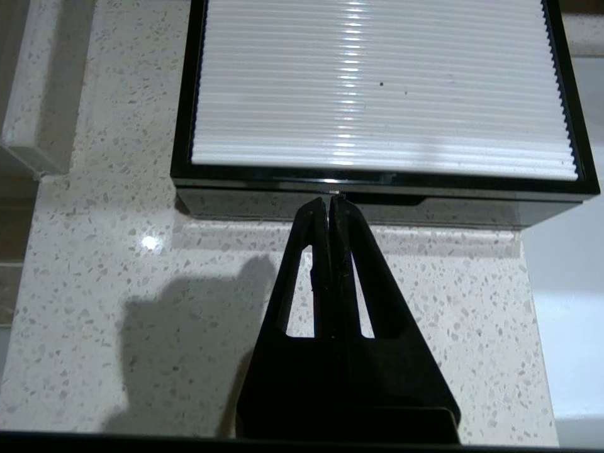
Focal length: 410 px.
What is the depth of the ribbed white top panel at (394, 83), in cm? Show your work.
True size ~ 20.8 cm
Edge pixels: (200, 75), (558, 90)
Apparent size = sqrt((558 - 200)**2 + (90 - 75)**2) = 358 px
Depth = focal length * true size / apparent size = 410 * 20.8 / 358 = 23.8 cm
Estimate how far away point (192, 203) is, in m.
0.226
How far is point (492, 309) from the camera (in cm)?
25.3
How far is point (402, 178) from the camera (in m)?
0.208
